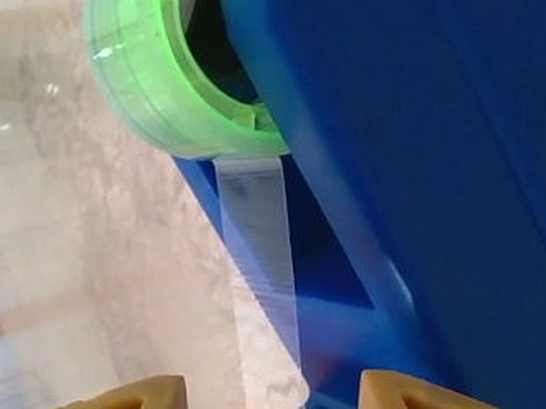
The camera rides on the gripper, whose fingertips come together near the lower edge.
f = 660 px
The fingertips would come level with the green tape roll @ (158, 37) after a forward move of 14 millimetres.
The range from the camera to the blue tape dispenser @ (441, 54) is 88 millimetres.
The gripper-frame vertical offset from the gripper line to the green tape roll @ (158, 37) comes out to 49 millimetres up.
Horizontally, the blue tape dispenser @ (441, 54) is offset from the gripper to the right.
The left/right displacement of the green tape roll @ (158, 37) relative to the tool tip is 15 millimetres to the left.
In the gripper's camera frame, the direction toward the blue tape dispenser @ (441, 54) is up.
